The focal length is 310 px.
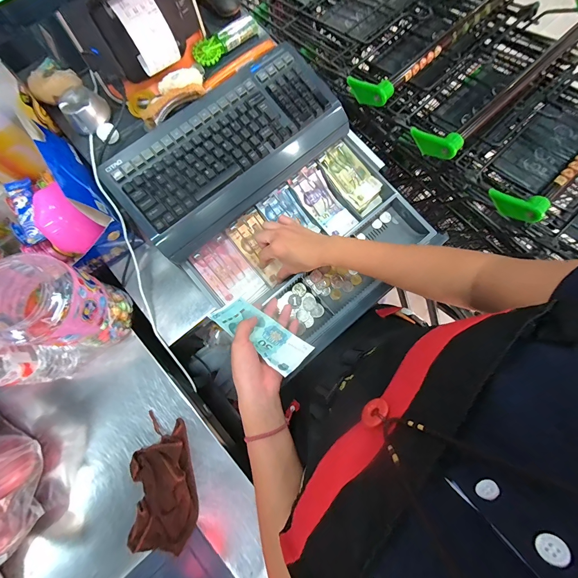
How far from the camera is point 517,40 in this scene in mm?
742

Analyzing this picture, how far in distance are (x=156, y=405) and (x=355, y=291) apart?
41.3 centimetres

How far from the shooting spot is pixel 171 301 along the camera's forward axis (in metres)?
0.60

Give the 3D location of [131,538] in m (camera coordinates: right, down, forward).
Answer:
(-0.259, 0.410, 0.501)

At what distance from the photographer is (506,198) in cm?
52.9

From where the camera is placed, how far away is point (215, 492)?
1.745 ft

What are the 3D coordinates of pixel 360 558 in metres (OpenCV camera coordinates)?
(0.043, 0.164, 0.186)

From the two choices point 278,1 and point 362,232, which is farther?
point 278,1

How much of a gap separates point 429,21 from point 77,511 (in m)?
1.24

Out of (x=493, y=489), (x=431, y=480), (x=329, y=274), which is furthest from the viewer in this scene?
(x=329, y=274)

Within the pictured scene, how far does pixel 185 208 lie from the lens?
19.34 inches

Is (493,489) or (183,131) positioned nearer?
(493,489)

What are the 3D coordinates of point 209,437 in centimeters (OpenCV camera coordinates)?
(-14.1, 26.4, 54.4)

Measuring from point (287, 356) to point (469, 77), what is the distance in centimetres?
75.5

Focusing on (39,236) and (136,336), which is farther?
(136,336)

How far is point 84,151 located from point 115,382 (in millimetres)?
407

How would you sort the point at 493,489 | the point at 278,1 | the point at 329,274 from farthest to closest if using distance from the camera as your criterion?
the point at 278,1 → the point at 329,274 → the point at 493,489

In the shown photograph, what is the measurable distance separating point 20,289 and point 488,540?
60.2 cm

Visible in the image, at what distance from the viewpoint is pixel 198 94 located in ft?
1.69

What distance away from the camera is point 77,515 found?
22.12 inches

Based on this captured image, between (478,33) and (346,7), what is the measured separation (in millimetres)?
337

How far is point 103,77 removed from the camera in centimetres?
48.6

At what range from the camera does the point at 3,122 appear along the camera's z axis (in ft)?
1.43
